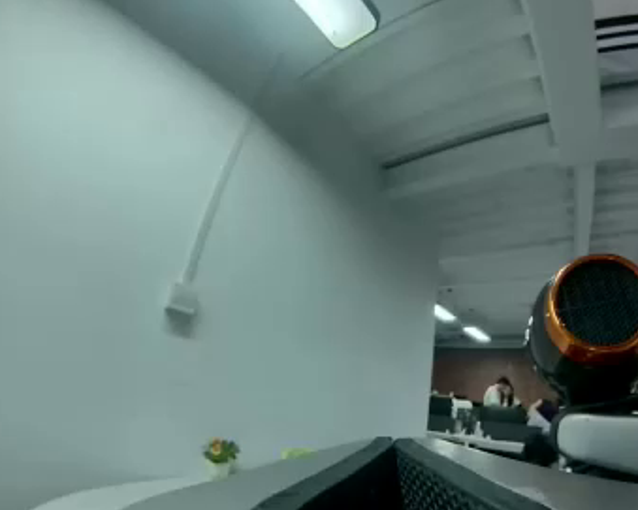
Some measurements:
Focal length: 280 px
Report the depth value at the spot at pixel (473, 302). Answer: 3.64 m
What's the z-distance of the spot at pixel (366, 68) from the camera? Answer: 1.32 m
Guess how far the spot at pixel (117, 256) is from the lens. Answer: 0.81 m
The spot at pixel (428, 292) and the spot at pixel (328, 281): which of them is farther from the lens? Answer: the spot at pixel (428, 292)
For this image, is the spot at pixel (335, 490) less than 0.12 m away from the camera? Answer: yes
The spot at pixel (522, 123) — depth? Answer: 1.31 m
